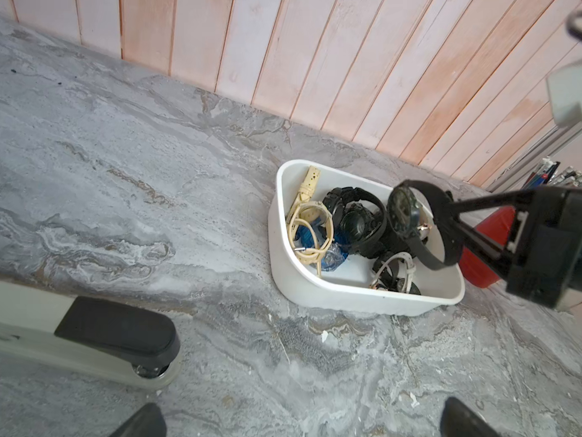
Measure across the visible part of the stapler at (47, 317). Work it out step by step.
Actual span ≈ 4.7 cm
Endpoints: (37, 361), (54, 293)
Apparent span = √((54 − 37)² + (361 − 293)²) = 70 px
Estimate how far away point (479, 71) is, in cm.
51.6
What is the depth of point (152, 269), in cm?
25.6
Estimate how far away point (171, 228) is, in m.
0.28
